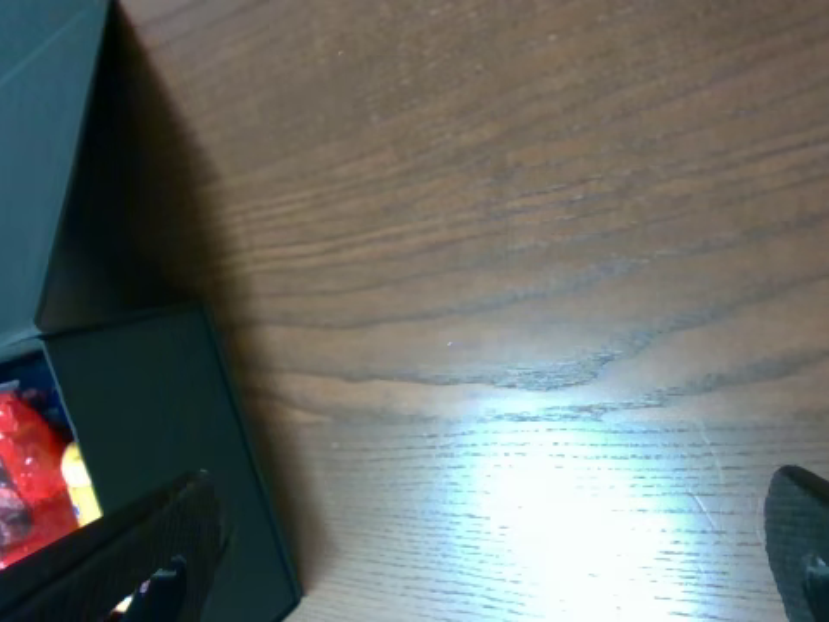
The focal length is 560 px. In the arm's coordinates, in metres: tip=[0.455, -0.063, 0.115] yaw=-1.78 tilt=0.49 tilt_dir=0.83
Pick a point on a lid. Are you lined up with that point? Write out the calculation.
Lid: pixel (16, 45)
Going straight down, the gripper lands at: (627, 346)
Offset right in the picture ~ -0.368 m
Offset up in the picture ~ 0.143 m
Picture right, in the arm's axes = (cos(yaw), sin(yaw)) = (cos(-1.78), sin(-1.78)) = (-0.208, -0.978)
Picture up, in the arm's axes = (-sin(yaw), cos(yaw)) = (0.978, -0.208)
Move = offset right * picture right + offset up * picture up = -0.368 * (-0.208, -0.978) + 0.143 * (0.978, -0.208) = (0.216, 0.330) m
Target = tip + move = (0.455, -0.063) + (0.216, 0.330) = (0.671, 0.267) m
Distance to move = sqrt(0.216**2 + 0.330**2) = 0.394 m
Lined up (within 0.02 m)? 0.394 >= 0.02, so no
